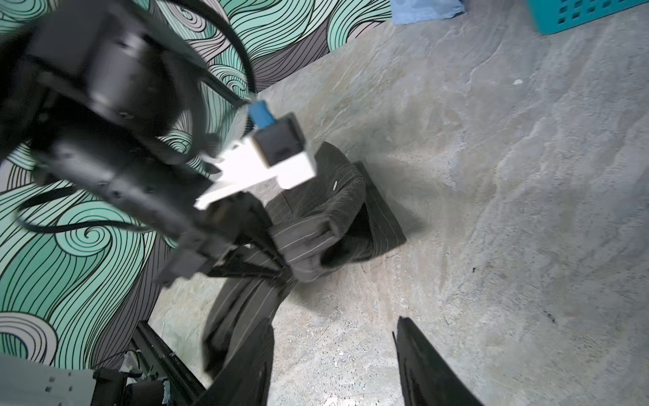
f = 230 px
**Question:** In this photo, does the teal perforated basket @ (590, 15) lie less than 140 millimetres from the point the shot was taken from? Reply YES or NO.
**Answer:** NO

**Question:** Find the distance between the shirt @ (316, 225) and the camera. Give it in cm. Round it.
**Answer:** 20 centimetres

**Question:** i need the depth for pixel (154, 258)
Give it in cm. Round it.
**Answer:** 68 centimetres

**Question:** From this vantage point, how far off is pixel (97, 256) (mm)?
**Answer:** 593 millimetres

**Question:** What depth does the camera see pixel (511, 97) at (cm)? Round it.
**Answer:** 27 centimetres

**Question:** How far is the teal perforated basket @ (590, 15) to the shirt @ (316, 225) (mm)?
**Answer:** 348 millimetres

